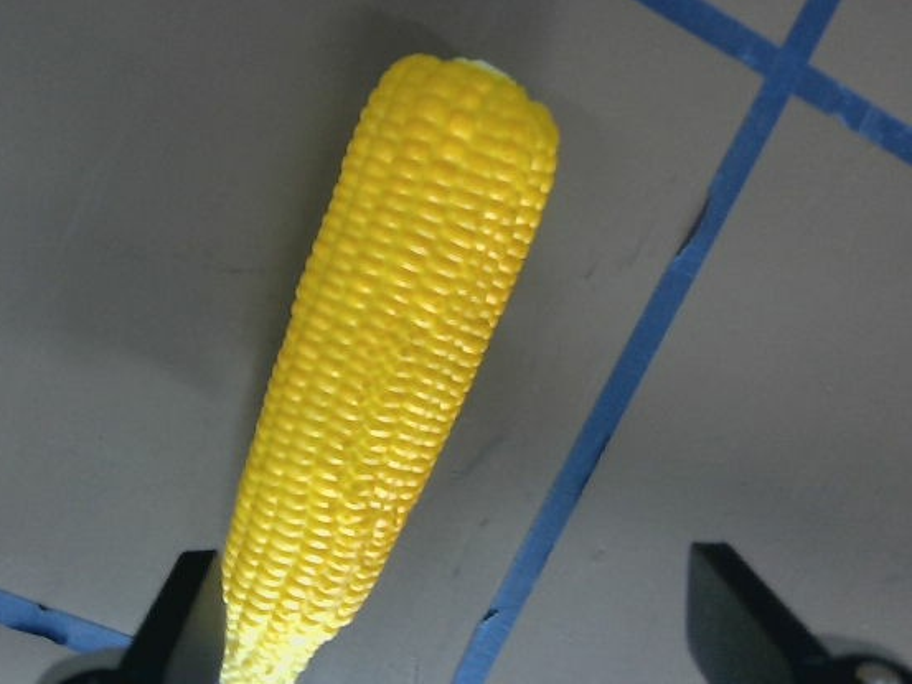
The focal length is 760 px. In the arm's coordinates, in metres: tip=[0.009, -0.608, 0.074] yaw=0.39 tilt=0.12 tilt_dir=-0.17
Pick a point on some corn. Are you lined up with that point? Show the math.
Corn: pixel (434, 215)
Going straight down, the gripper lands at: (424, 496)
Error right in the image ≈ 0.000 m
Error up in the image ≈ 0.071 m
Image right, in the arm's axes = (cos(yaw), sin(yaw)) = (cos(0.39), sin(0.39)) = (0.925, 0.380)
Image up, in the arm's axes = (-sin(yaw), cos(yaw)) = (-0.380, 0.925)
Move = error right × image right + error up × image up = 0.000 × (0.925, 0.380) + 0.071 × (-0.380, 0.925) = (-0.027, 0.066) m
Target = tip + move = (0.009, -0.608) + (-0.027, 0.066) = (-0.018, -0.542) m
Distance to move = √((-0.027)² + 0.066²) = 0.071 m
Lined up (within 0.02 m)? 0.071 ≥ 0.02, so no
